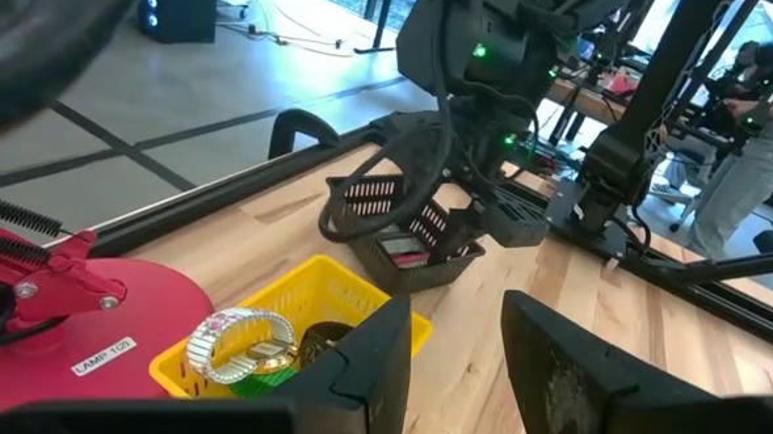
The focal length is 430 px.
[INFO] the metal-banded wristwatch left-right relation to gripper: left
[INFO] TCP lateral offset to the yellow tray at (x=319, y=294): left: 9.7cm
[INFO] measured depth of the yellow tray: 35.3cm
[INFO] forward distance from fingertips along the tool axis to the metal-banded wristwatch: 14.0cm
